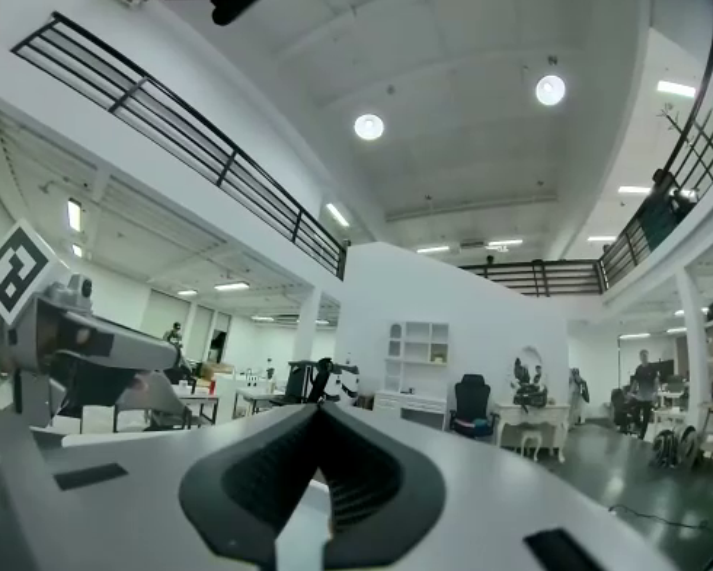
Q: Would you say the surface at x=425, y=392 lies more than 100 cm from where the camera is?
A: Yes
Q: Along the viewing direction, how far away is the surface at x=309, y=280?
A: About 369.1 cm
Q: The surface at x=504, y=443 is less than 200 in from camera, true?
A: Yes
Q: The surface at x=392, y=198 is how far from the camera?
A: About 642.4 cm
